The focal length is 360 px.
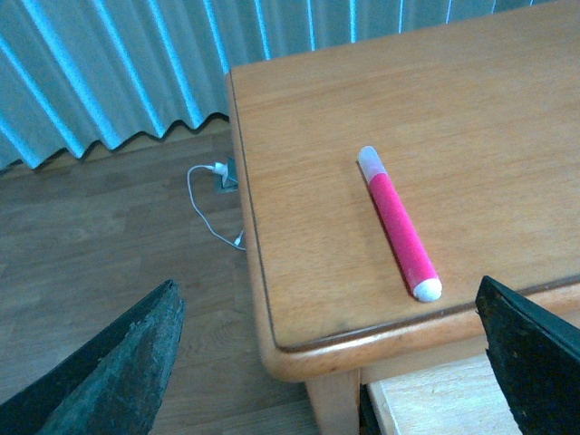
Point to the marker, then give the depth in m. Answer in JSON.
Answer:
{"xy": [398, 227], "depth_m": 0.220}

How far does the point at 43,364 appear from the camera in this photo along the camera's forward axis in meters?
0.784

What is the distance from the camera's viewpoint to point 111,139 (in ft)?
4.281

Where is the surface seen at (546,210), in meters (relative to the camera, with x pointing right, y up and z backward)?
(0.163, 0.008, -0.228)

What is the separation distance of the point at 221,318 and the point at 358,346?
0.668 meters

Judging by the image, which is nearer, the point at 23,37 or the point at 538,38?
the point at 538,38

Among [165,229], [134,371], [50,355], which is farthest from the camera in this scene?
[165,229]

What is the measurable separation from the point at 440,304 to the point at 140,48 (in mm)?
1245

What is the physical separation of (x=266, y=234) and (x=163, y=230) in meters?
0.847

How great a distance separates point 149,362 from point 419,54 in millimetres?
460

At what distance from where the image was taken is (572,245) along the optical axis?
0.683 ft

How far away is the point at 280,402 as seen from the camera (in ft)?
2.205

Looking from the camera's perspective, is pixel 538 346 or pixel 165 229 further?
pixel 165 229

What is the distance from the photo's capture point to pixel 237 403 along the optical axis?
68.1 cm

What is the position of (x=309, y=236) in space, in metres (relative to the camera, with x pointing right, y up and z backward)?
(0.013, -0.010, -0.241)

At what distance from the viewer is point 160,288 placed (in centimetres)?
9.1

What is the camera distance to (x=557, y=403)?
73 mm

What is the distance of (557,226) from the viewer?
219 mm
